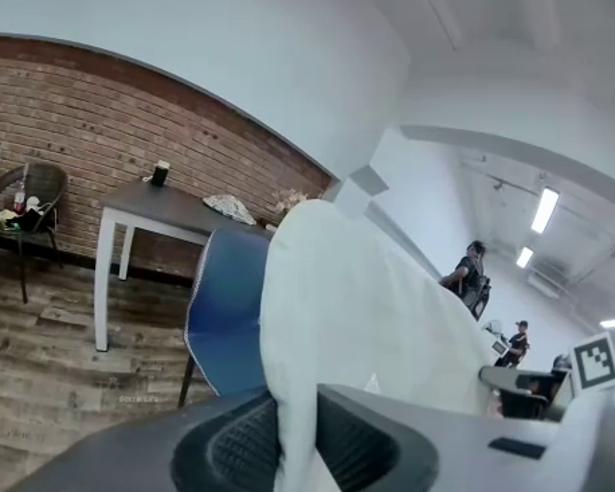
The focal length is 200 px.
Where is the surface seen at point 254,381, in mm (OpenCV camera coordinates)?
(-186, 469, 592)

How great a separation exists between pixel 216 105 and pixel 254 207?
82.0cm

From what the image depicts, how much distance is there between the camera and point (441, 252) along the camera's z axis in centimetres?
373.2

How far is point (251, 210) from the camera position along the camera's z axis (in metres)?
1.670

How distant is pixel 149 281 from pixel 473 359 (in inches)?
74.85

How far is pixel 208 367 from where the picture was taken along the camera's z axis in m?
0.535

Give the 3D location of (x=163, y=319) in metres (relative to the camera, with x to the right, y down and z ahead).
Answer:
(-0.961, 0.456, 1.097)

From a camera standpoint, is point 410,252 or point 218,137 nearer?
point 218,137

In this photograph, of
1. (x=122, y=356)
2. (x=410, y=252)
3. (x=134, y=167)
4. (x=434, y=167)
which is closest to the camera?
(x=122, y=356)

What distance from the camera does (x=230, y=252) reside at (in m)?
0.696

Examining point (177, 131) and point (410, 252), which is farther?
point (410, 252)

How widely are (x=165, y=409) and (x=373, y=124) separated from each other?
2506 millimetres

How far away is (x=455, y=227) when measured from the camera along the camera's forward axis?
373.0 centimetres

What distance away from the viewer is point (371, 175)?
5.883 ft

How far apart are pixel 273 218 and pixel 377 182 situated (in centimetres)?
102.9

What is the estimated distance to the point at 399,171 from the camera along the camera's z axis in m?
2.227

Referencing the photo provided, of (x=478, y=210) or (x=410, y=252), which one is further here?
(x=478, y=210)

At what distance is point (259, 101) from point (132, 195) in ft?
3.327

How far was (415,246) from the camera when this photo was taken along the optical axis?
3118 mm

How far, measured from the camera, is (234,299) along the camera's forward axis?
0.740m

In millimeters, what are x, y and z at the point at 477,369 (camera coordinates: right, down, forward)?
(243, 160, 203)

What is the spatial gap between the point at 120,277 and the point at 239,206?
108.8 centimetres

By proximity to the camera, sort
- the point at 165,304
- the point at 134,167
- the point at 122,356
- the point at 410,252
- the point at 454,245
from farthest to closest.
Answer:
the point at 454,245 → the point at 410,252 → the point at 165,304 → the point at 134,167 → the point at 122,356
